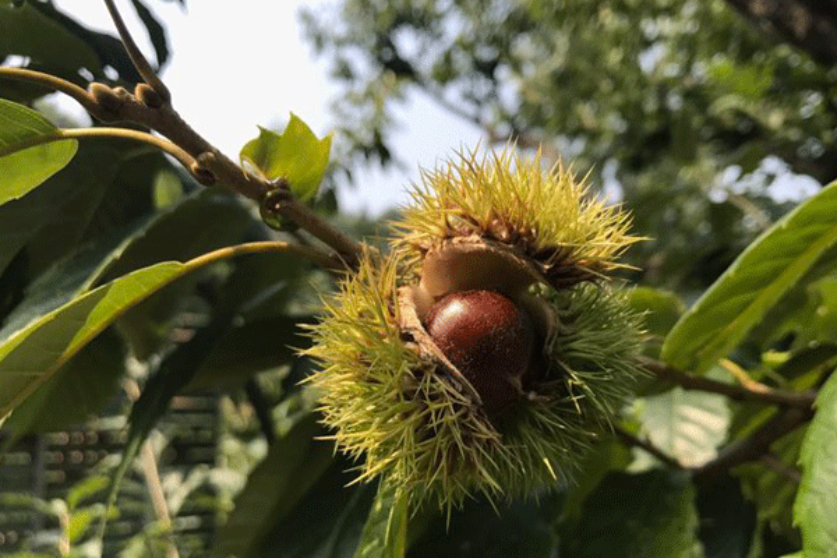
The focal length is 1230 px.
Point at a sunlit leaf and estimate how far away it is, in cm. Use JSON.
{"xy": [290, 156], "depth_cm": 32.9}
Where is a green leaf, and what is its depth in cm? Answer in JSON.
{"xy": [163, 394], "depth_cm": 39.4}
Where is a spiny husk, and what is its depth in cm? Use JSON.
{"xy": [447, 413], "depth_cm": 29.9}
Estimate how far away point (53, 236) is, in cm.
42.5
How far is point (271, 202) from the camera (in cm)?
31.9
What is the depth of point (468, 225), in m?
0.320
